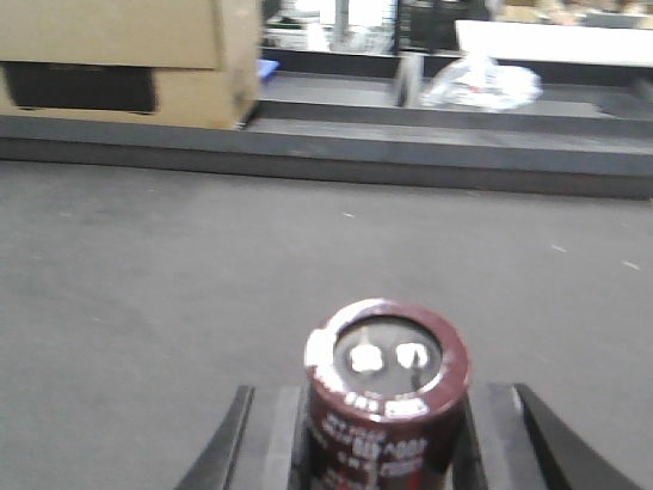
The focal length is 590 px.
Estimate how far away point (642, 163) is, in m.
0.94
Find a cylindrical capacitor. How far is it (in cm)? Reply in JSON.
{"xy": [386, 361], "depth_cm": 11.5}
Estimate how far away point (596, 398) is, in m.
0.58
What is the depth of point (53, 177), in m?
0.96
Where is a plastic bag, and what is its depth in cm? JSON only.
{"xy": [473, 80], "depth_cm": 156.4}
